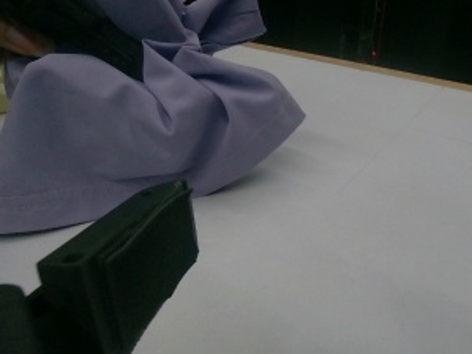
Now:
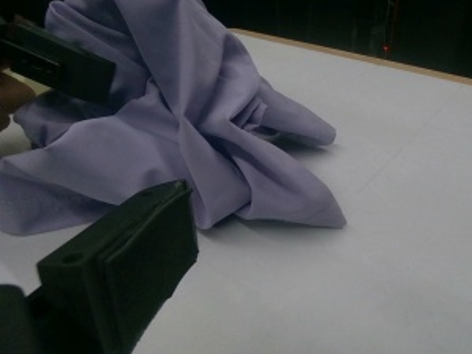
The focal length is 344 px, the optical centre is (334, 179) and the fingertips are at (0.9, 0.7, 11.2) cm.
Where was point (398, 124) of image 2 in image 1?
[379, 125]
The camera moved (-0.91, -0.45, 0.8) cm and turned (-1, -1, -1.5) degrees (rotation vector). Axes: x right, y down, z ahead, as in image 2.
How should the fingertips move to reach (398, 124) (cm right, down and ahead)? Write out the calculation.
Match in image 1: (379, 125)
Lens distortion: small, but the point shifts too little to triangulate reliably
Depth by eye ≈ 32.8 cm
Right of the camera = (x - centre x) × depth / focal length = (398 - 334) × 32.8 / 344 = 6.1 cm
Down from the camera = (y - centre y) × depth / focal length = (124 - 179) × 32.8 / 344 = -5.2 cm
Offset = (right, down, depth) - fingertips = (6.1, -5.2, 32.8) - (0.9, 0.7, 11.2) = (5.2, -5.9, 21.6) cm
Is that point where the fingertips would close? no
